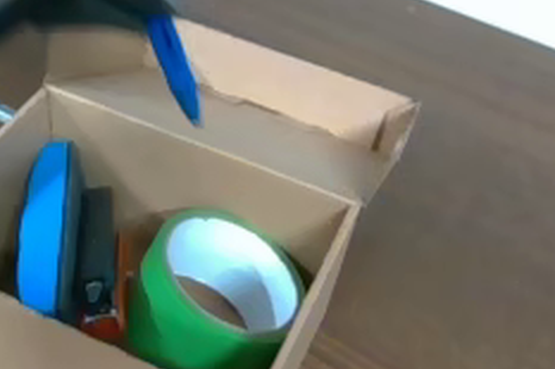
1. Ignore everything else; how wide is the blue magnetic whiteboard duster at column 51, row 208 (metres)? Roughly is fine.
0.03 metres.
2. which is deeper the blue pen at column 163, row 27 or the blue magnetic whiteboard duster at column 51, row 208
The blue magnetic whiteboard duster.
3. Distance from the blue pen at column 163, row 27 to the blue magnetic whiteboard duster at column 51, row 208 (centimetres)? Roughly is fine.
13 centimetres.
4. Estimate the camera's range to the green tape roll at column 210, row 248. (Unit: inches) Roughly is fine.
17 inches.
